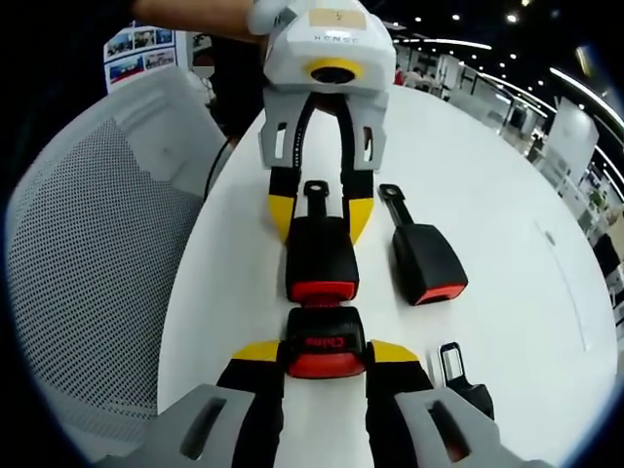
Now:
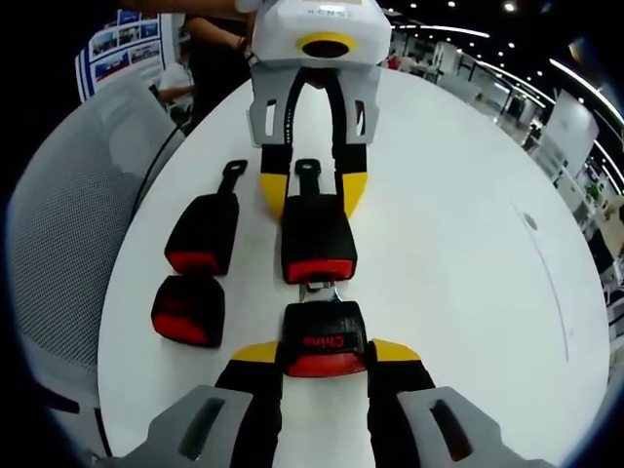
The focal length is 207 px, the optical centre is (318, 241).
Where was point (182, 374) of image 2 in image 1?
[308, 412]
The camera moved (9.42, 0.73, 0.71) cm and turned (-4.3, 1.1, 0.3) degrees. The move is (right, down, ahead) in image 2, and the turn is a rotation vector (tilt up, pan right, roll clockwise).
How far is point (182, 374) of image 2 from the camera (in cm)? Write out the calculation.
Same point in image 1: (308, 412)
Lens distortion: too large to triangulate
Depth ≈ 10.7 cm
